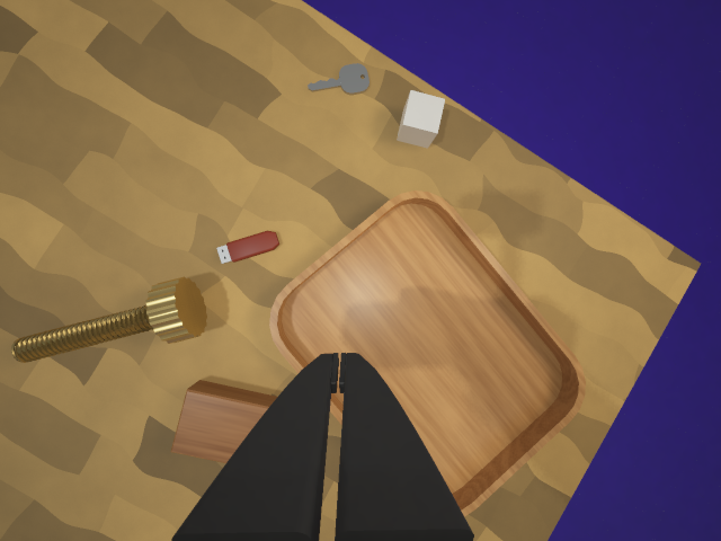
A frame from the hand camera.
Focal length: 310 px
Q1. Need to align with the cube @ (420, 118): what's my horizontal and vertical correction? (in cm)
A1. 5.9 right; 8.9 up

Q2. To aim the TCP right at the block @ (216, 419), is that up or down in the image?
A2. down

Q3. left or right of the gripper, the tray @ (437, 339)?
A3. right

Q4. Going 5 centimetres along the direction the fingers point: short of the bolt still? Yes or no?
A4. yes

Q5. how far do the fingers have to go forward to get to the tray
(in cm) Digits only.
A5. 11.8

